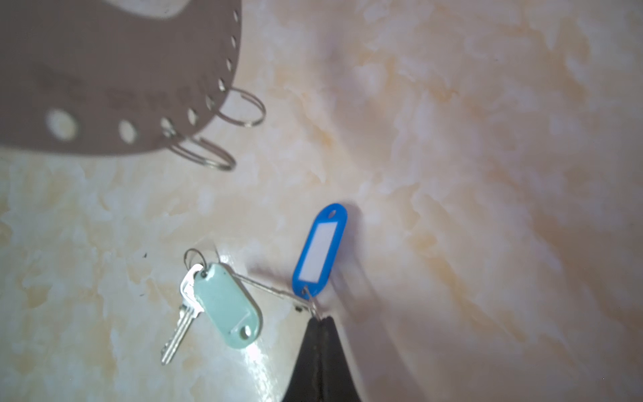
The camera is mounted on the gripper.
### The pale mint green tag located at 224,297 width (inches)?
1.0in

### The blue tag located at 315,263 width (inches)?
0.7in

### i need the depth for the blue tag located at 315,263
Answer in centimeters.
11.7cm

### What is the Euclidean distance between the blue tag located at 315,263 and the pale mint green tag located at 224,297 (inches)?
2.3in

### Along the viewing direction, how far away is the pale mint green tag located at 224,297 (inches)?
5.0in

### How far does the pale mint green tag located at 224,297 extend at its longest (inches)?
1.8in

